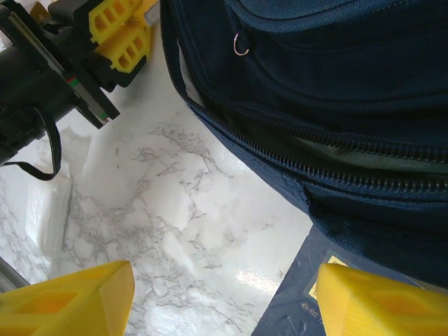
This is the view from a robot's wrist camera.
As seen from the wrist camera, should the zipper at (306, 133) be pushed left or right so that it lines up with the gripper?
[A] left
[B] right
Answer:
[A]
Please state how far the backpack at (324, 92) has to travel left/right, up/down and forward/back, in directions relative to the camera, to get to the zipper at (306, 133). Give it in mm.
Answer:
11 mm to the left / 18 mm down / 12 mm back
